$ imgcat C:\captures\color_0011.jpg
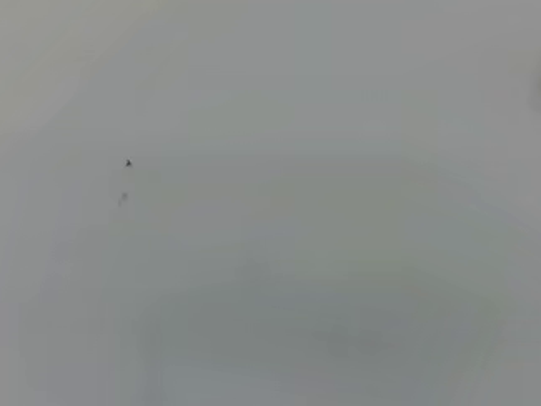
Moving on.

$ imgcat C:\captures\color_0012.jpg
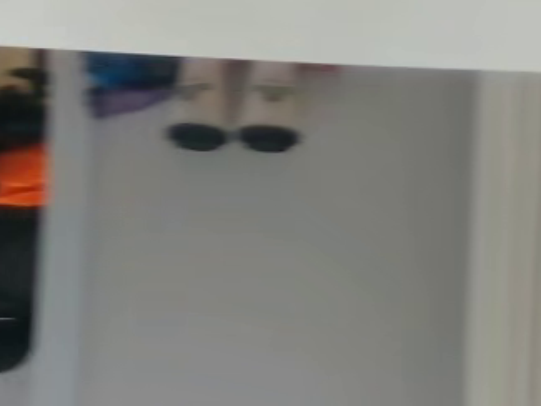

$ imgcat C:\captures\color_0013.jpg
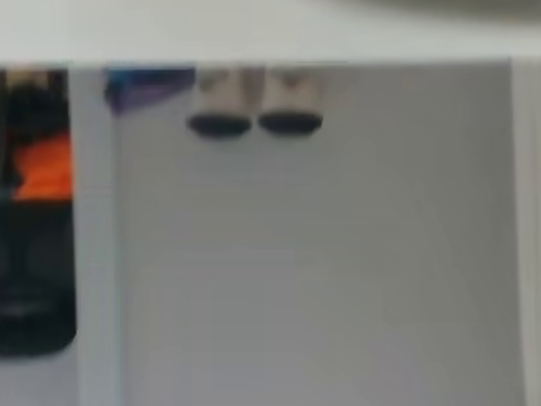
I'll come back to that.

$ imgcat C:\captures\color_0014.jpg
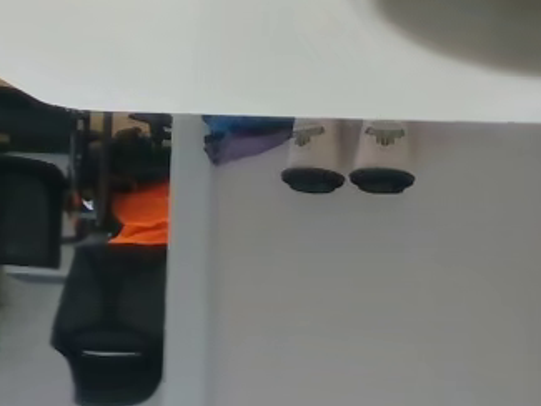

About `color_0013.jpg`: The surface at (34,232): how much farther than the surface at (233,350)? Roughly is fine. Estimated 152 centimetres.
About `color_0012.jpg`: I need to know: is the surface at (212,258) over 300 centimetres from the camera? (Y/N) N
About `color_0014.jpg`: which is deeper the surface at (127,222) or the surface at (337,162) The surface at (127,222) sits farther back.
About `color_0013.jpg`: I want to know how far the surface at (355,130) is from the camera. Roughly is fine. It's 139 centimetres away.
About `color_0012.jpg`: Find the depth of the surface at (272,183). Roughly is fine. It's 142 centimetres away.
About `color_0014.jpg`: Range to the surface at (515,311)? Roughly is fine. The depth is 136 centimetres.
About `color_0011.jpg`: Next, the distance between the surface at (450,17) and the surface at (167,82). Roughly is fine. I get 17 centimetres.
